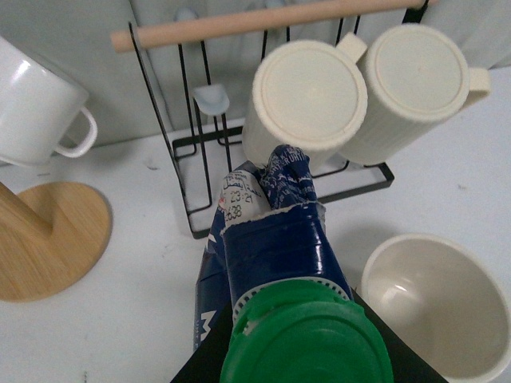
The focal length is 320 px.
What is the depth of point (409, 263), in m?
0.254
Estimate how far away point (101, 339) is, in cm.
26.2
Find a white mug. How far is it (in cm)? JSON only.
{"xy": [32, 108], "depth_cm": 20.7}
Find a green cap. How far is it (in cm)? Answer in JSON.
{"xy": [307, 339], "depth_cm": 5.4}
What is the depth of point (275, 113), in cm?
19.2
